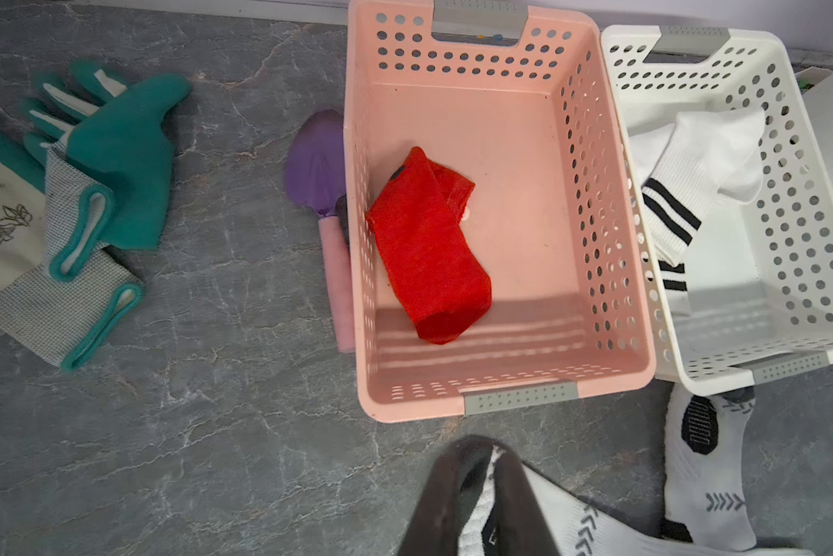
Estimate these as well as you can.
would sliding the gripper to the right take it further from the pink basket near <506, 113>?
(A) Yes (B) No
Answer: B
Is the red sock to the left or right of the gripper in the image?
(A) left (B) right
Answer: A
